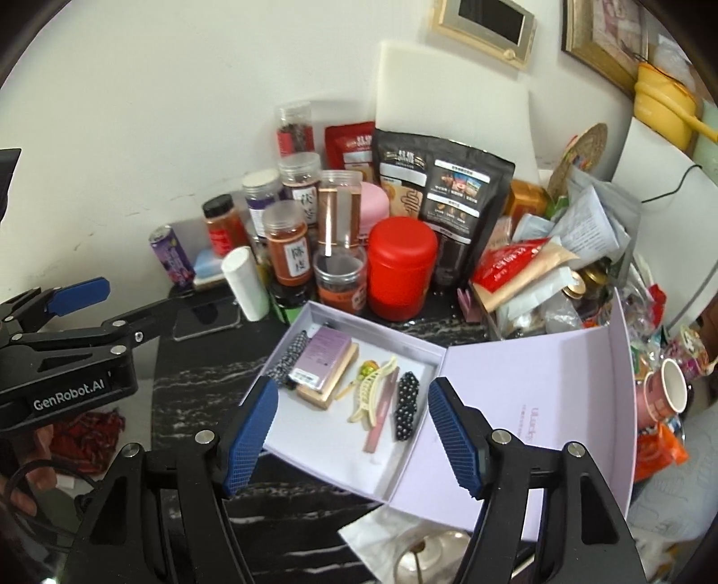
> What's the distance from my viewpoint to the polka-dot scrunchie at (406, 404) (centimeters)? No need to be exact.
The distance between the lens and the polka-dot scrunchie at (406, 404) is 35cm.
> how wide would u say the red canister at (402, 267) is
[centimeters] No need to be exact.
Edge to edge, the red canister at (402, 267) spans 9cm.
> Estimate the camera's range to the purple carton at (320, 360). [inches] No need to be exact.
The range from the camera to the purple carton at (320, 360) is 14in.
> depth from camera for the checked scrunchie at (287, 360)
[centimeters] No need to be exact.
From the viewpoint of this photo, the checked scrunchie at (287, 360) is 37cm away.
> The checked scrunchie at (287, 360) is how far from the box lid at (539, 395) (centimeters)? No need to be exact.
Measured in 3D, the distance from the box lid at (539, 395) to the checked scrunchie at (287, 360) is 31cm.
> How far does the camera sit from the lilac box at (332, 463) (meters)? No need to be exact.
In this image, the depth of the lilac box at (332, 463) is roughly 0.32m.
